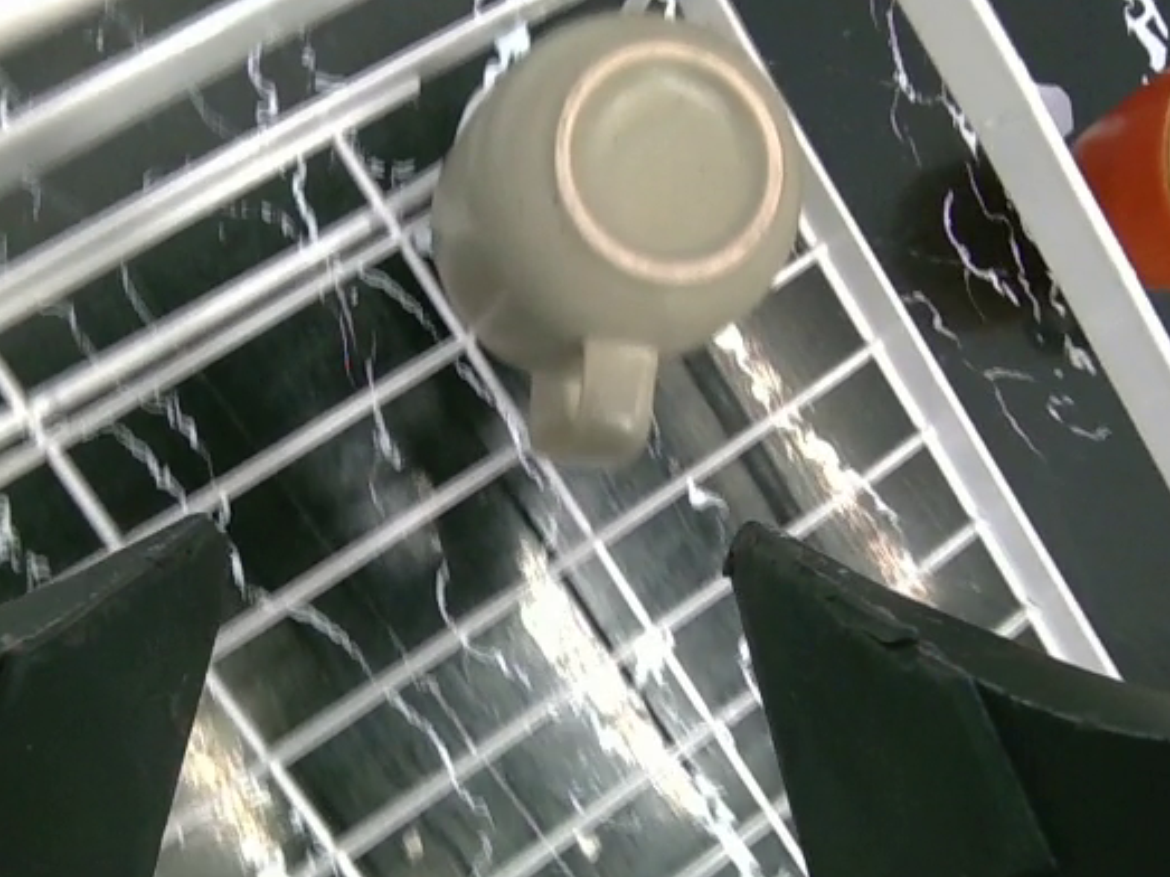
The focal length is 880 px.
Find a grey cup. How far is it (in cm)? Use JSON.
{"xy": [618, 197], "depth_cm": 14.2}
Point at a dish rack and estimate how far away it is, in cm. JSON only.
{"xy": [247, 802], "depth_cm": 22.5}
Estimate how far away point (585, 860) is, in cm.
24.2
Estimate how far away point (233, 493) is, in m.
0.225
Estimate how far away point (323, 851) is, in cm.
22.9
